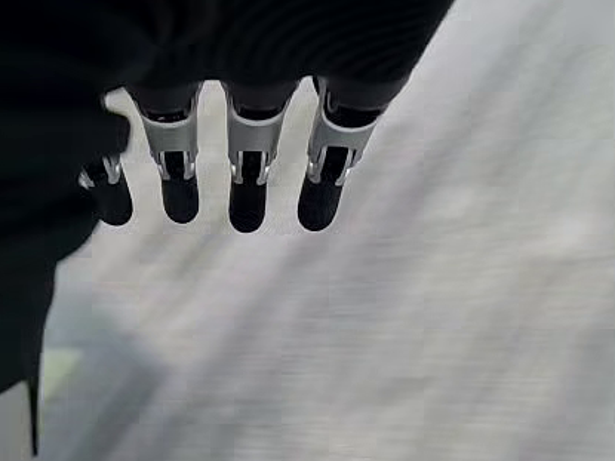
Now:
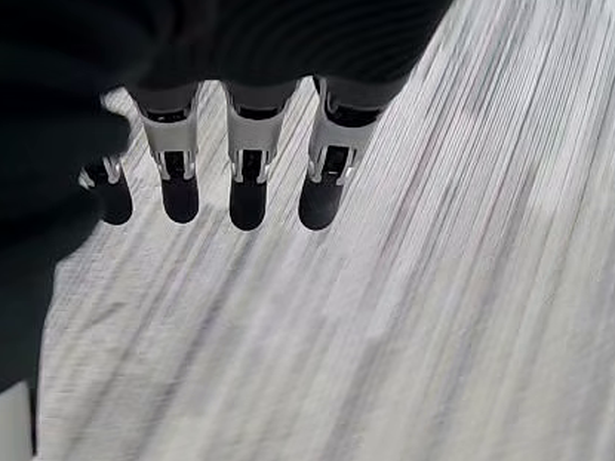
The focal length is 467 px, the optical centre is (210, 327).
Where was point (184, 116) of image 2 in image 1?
on the gripper
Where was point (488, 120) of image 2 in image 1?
out of view
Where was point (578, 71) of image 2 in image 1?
out of view
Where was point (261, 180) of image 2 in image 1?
on the gripper
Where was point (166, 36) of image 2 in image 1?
on the gripper
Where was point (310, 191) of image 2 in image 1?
on the gripper
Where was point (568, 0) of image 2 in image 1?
out of view
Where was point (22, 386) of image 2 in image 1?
on the gripper
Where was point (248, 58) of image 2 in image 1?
on the gripper
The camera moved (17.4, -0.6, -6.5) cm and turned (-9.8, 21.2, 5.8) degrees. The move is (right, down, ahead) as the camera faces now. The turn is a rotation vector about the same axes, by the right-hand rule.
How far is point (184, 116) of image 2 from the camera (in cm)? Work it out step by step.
Same point in image 1: it moves with the camera, so can't triangulate
Depth ≈ 12.7 cm
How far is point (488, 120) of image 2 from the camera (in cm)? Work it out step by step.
Same point in image 1: out of view, so can't triangulate
Depth ≈ 55.1 cm
